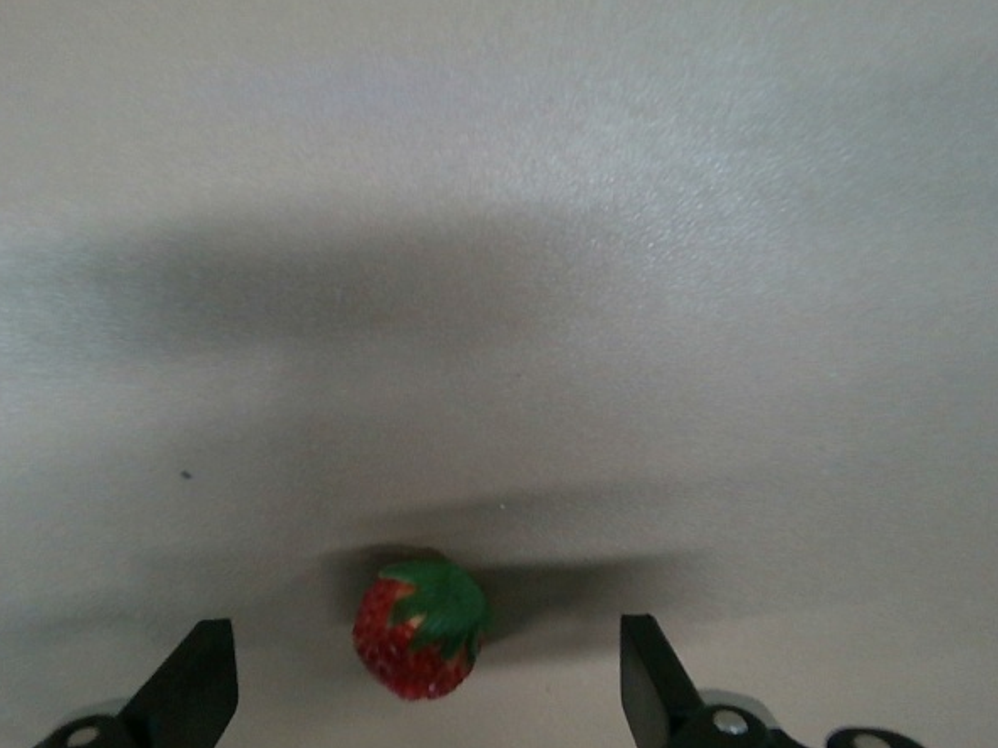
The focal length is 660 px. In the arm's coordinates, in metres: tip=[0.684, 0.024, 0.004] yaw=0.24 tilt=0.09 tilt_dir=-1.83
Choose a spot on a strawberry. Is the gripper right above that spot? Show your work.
Strawberry: at (424, 612)
Going straight down, the gripper lands at: (429, 628)
Gap right in the picture ≈ 0.000 m
Gap up in the picture ≈ 0.007 m
Picture right, in the arm's axes = (cos(yaw), sin(yaw)) = (cos(0.24), sin(0.24)) = (0.971, 0.238)
Picture up, in the arm's axes = (-sin(yaw), cos(yaw)) = (-0.238, 0.971)
Move = gap right · picture right + gap up · picture up = 0.000 · (0.971, 0.238) + 0.007 · (-0.238, 0.971) = (-0.002, 0.007) m
Goal = tip + move = (0.684, 0.024) + (-0.002, 0.007) = (0.682, 0.031) m
Distance to move = √((-0.002)² + 0.007²) = 0.007 m
Lined up (within 0.02 m)? 0.007 < 0.02, so yes
